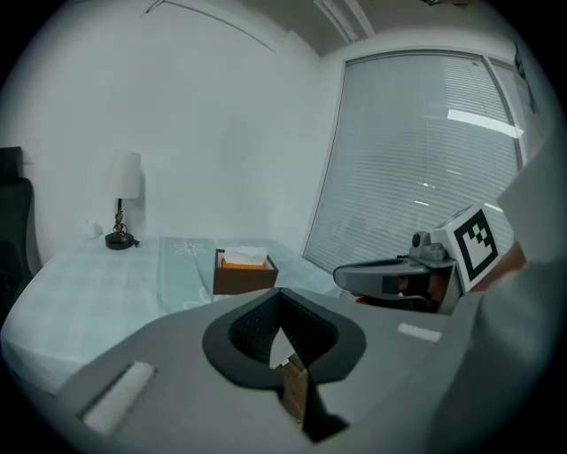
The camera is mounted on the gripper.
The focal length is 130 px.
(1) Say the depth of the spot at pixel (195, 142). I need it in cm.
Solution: Looks like 52.4 cm.
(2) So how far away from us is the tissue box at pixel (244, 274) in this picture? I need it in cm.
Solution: Around 37.8 cm.
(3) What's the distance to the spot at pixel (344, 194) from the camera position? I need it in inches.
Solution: 27.5 in from the camera.
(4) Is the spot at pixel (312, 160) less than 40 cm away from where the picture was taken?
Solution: No
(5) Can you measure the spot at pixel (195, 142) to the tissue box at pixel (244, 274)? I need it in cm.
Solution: Estimated: 65.7 cm.
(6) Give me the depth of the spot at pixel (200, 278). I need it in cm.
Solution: Estimated at 39.2 cm.
